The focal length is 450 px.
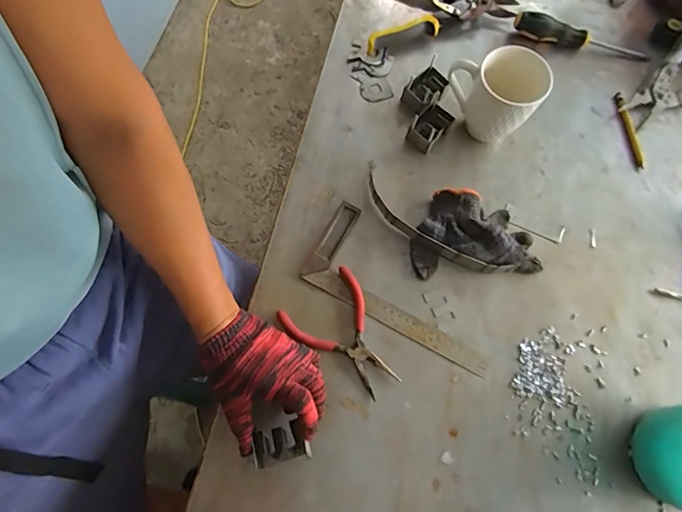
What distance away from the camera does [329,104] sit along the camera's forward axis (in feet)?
2.072

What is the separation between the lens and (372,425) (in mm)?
513

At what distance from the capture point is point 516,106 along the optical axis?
0.529m

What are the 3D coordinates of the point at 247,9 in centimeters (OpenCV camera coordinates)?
(-33.2, -86.9, 159.6)

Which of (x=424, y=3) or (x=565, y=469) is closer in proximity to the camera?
(x=565, y=469)

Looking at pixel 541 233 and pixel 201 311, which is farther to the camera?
pixel 541 233

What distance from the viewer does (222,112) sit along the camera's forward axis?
1479 millimetres

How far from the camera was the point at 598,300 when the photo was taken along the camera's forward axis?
573 millimetres

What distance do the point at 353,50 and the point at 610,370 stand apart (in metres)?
0.542

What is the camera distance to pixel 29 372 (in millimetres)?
430

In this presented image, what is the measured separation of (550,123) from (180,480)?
116.1 cm

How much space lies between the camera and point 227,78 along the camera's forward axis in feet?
4.976

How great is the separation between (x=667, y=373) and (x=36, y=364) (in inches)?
27.41

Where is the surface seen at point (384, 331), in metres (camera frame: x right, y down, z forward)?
(0.052, 0.091, 0.548)

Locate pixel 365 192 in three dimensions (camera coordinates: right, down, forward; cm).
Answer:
(3.2, -8.3, 59.3)

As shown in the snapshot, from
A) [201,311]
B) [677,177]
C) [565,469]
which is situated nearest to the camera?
[201,311]

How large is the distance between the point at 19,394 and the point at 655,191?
79.6 centimetres

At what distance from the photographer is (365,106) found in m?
0.640

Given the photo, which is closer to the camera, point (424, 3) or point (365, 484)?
point (365, 484)

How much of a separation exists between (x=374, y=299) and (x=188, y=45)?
138.8 cm

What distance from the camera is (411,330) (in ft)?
1.793

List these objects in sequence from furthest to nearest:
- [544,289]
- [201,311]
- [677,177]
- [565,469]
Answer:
[677,177] → [544,289] → [565,469] → [201,311]

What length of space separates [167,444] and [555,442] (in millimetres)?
1000
